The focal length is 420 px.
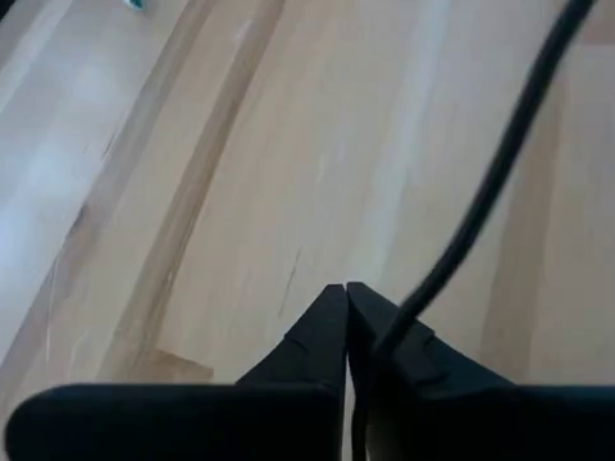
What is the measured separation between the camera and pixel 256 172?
16.0 cm

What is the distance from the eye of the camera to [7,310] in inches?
6.45

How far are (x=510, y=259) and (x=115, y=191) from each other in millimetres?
153

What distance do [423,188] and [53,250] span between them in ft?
0.493

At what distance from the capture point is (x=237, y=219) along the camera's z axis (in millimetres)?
153

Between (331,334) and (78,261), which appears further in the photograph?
(78,261)

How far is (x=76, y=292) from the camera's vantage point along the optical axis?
0.521 ft

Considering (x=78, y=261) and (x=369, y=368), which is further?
(x=78, y=261)

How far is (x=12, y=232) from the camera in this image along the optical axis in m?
0.181

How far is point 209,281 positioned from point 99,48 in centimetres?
15.7

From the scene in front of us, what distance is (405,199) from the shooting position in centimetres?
13.9

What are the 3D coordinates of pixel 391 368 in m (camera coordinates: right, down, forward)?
(0.014, 0.023, 0.068)

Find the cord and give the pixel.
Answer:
[400, 314]

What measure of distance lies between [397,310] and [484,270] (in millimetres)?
52

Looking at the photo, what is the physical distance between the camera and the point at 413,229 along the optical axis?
5.30 inches

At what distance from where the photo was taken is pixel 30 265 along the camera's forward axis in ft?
0.558

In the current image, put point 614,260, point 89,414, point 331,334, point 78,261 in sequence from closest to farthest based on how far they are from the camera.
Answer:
point 89,414 → point 331,334 → point 614,260 → point 78,261

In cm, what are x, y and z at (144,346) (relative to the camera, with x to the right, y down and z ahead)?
(-5.7, 4.0, 14.2)
